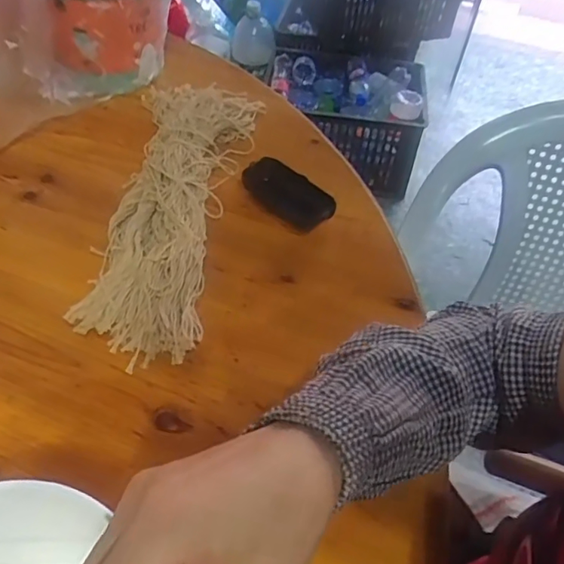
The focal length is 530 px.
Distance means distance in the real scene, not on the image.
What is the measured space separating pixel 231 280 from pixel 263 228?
0.265 feet

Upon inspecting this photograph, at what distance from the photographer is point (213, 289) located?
0.516 meters

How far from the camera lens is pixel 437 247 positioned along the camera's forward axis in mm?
1586

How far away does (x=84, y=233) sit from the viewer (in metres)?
0.548

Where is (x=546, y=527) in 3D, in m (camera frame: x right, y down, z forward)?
(0.142, 0.132, 0.284)

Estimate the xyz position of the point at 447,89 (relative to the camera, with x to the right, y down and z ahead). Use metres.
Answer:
(0.684, -0.796, 2.188)

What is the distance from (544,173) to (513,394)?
58.4cm

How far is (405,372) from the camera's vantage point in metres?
0.303

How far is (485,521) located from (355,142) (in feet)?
3.998

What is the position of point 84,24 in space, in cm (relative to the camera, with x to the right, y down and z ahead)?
(-23.2, -30.2, 62.2)

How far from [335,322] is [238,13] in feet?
6.471

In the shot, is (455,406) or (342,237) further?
(342,237)

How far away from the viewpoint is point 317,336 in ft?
1.617

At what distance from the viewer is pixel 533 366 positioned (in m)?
0.330

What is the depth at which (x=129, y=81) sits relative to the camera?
700 mm

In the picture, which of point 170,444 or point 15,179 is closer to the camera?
point 170,444

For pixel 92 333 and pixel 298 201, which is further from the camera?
pixel 298 201

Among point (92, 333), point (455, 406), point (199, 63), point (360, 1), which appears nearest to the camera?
point (455, 406)

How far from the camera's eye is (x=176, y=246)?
512mm

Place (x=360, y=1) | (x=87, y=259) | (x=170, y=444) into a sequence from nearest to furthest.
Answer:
(x=170, y=444)
(x=87, y=259)
(x=360, y=1)

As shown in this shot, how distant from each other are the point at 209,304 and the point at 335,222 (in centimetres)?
17.6

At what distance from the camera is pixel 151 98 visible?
2.284 ft

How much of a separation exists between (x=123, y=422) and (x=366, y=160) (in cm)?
142.7
